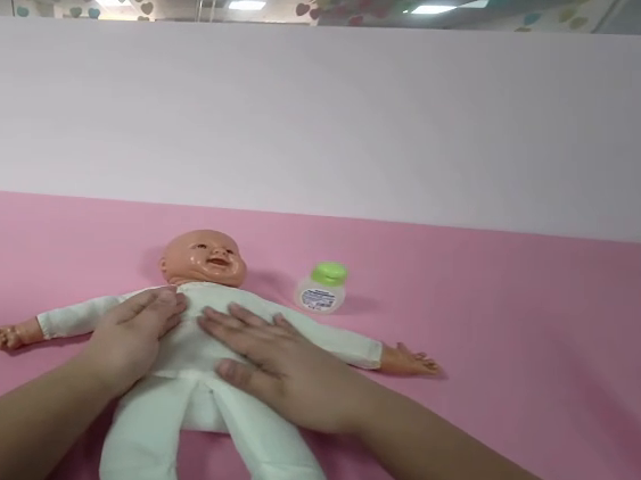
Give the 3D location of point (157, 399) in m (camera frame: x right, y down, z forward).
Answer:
(-0.125, 0.180, 0.292)

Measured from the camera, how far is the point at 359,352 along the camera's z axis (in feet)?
1.561

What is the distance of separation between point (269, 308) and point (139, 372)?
199 millimetres

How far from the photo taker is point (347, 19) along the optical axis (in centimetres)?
195.5

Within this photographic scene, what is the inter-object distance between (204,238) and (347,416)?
28.2 cm

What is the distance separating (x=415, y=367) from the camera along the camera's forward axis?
0.507 meters

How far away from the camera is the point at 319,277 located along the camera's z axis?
0.536 meters

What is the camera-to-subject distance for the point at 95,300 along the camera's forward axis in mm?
389

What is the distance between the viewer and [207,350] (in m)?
0.354

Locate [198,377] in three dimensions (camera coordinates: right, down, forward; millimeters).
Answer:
(-100, 164, 325)

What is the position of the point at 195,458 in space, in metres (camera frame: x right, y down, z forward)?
(-0.098, 0.249, 0.313)

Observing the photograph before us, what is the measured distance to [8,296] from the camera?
38.8 centimetres

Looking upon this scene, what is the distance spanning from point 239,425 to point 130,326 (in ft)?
0.427

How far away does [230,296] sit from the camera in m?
0.448

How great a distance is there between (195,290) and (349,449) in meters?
0.231

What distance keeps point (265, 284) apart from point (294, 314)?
0.136 meters

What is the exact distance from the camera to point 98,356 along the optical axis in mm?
261
